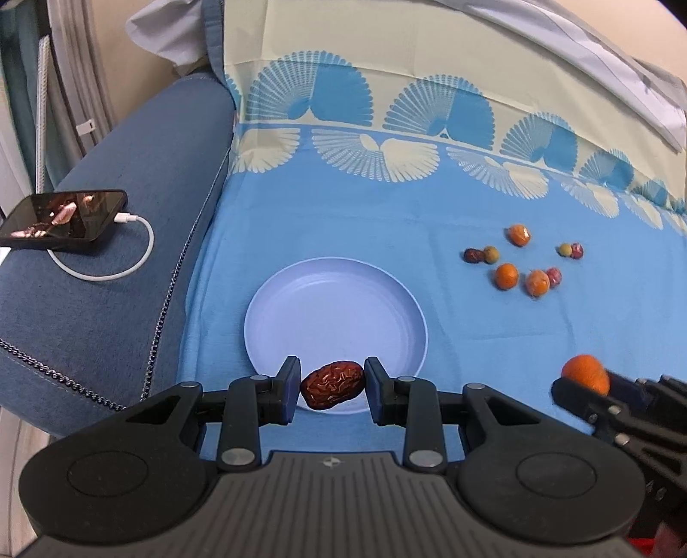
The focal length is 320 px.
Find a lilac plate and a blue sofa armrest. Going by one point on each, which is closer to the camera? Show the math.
Lilac plate: at (323, 310), depth: about 37.6 cm
Blue sofa armrest: at (82, 349), depth: about 19.0 cm
Comparison: 19.0 < 37.6
Closer: blue sofa armrest
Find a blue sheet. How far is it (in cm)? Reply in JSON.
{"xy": [418, 237], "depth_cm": 48.2}
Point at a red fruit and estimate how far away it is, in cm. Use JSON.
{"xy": [554, 274], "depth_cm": 41.9}
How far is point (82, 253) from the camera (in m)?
0.216
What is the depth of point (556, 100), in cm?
55.4
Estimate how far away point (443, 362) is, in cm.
34.8
